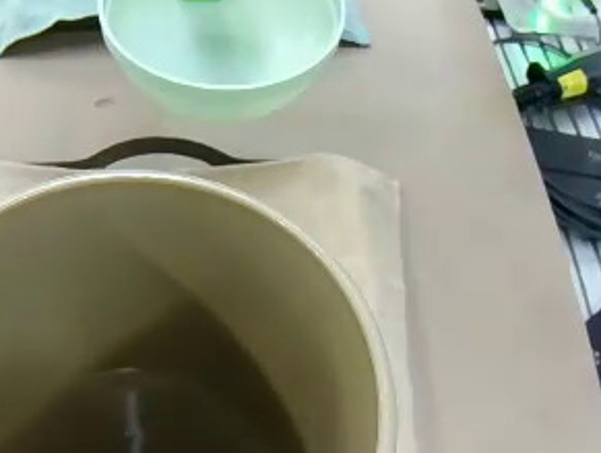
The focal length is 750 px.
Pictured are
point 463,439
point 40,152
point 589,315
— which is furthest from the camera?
point 589,315

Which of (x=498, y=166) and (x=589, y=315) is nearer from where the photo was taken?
(x=498, y=166)

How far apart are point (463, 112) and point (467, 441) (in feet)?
0.960

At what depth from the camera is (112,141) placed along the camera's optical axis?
57.9 cm

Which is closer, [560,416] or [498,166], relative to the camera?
[560,416]

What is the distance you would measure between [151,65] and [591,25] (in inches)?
30.67

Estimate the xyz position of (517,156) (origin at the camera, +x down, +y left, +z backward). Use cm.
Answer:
(-5.9, -18.0, -60.5)

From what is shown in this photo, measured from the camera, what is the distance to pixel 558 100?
85.1cm

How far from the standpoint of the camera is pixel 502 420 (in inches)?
18.20

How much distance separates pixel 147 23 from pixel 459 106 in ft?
1.139

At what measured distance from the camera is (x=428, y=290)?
0.518 meters

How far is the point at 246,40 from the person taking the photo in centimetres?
37.2

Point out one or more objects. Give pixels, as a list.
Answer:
- cup (129, 425)

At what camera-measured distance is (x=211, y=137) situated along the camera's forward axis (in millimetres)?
589

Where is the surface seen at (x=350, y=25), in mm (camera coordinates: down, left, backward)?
(-185, -49, -680)

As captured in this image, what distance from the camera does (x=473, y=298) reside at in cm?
51.8

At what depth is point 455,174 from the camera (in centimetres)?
58.6

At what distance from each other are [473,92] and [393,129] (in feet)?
0.312
